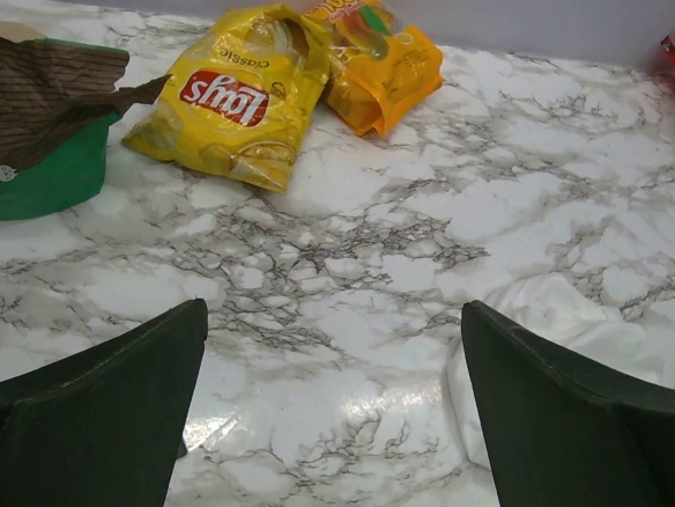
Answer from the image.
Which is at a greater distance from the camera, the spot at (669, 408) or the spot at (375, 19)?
That's the spot at (375, 19).
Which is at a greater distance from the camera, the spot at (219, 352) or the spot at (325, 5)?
That's the spot at (325, 5).
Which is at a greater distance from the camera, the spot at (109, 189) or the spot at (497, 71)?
That's the spot at (497, 71).
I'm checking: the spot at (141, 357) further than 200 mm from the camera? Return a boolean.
false
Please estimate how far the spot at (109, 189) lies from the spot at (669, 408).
~456 mm
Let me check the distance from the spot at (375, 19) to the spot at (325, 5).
Looks like 58 mm.
